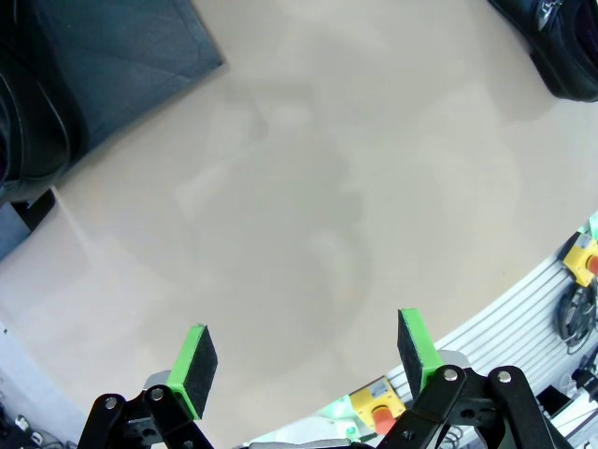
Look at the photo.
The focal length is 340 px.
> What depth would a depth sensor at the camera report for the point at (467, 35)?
11.1 inches
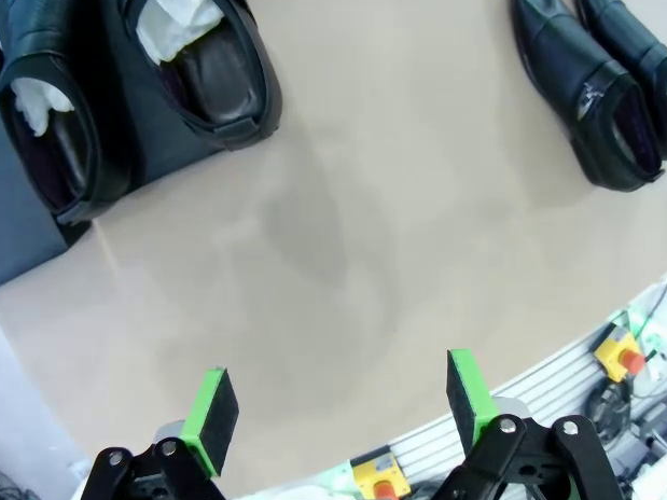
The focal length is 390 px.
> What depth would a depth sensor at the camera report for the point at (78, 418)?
16.1 inches
